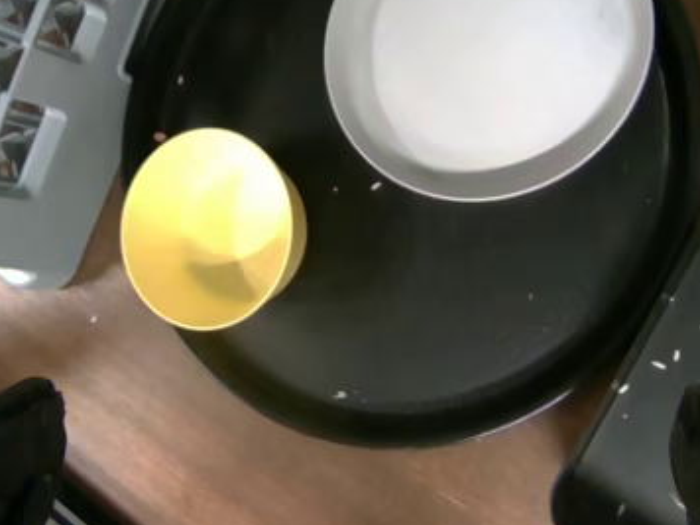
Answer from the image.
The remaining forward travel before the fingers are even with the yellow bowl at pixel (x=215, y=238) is 12 inches.
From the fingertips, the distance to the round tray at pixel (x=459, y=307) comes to 11 inches.
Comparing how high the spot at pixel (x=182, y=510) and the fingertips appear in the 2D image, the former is lower.
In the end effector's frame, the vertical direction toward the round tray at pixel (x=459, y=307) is down.
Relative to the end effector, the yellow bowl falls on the left.
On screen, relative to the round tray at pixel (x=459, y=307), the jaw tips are lower.
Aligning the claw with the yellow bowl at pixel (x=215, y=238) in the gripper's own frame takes 4 inches left and 6 inches down.
